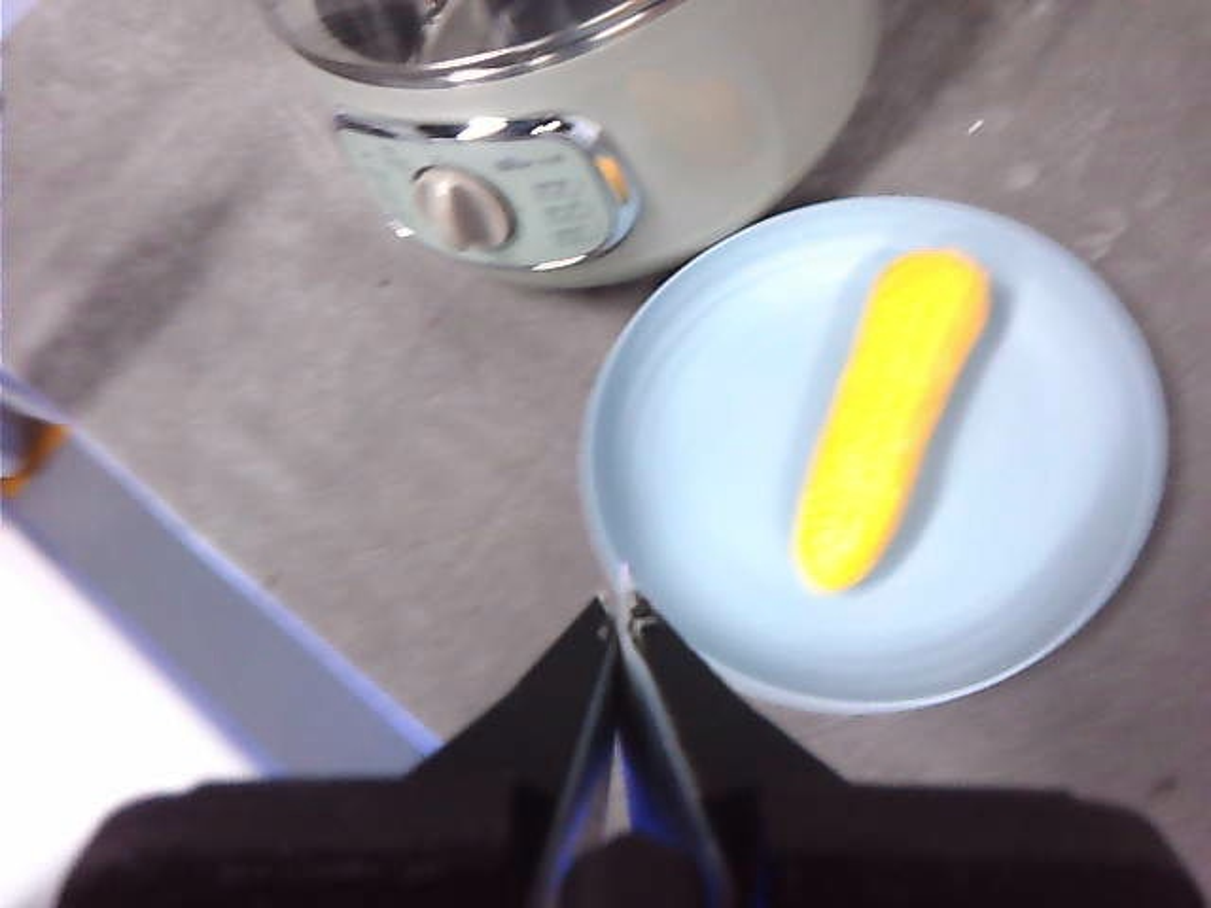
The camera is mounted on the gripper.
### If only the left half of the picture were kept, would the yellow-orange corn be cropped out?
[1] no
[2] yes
[2] yes

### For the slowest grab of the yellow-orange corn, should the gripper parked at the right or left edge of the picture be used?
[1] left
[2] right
[1] left

